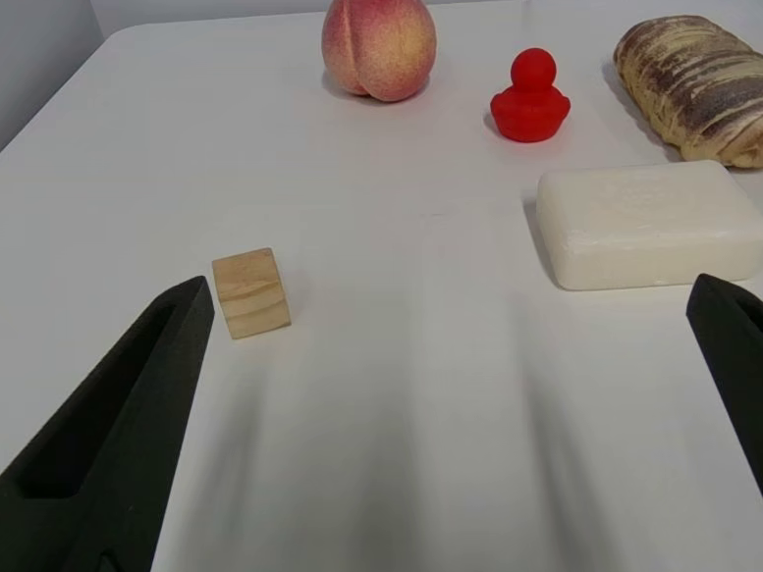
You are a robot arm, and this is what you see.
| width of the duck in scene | 37 millimeters |
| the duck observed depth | 357 millimeters |
